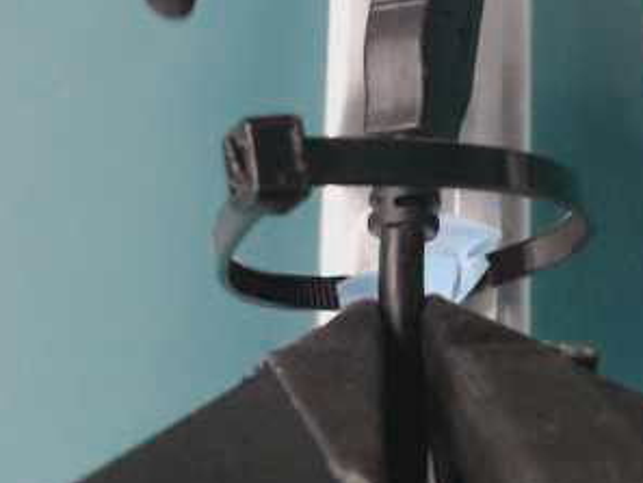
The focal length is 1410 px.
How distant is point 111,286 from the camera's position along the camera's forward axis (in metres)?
0.23

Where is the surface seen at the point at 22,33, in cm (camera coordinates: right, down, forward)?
(-5.0, -3.5, 23.8)

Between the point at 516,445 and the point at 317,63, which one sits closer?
the point at 516,445

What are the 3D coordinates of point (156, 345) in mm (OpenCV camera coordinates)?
(-26, 16, 222)

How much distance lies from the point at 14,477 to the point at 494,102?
0.307 ft

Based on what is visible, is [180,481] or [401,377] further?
[401,377]

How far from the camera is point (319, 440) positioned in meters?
0.10

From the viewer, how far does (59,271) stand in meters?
0.23

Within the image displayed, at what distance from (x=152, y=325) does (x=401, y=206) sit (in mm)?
80

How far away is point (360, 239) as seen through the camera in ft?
0.63

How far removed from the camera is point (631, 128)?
0.749ft

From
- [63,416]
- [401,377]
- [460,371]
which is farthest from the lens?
[63,416]

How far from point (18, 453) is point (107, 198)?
43 millimetres

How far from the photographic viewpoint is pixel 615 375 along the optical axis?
217mm

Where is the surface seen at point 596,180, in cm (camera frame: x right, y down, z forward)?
(4.4, -1.0, 22.6)

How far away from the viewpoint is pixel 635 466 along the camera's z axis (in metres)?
0.09

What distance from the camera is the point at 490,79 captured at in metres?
0.20

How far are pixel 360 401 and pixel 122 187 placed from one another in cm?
13.1

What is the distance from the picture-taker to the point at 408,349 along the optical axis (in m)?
0.15

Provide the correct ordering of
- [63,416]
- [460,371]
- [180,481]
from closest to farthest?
1. [180,481]
2. [460,371]
3. [63,416]

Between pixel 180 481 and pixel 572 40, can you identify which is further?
pixel 572 40

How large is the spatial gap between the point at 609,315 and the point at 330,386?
11.9 centimetres
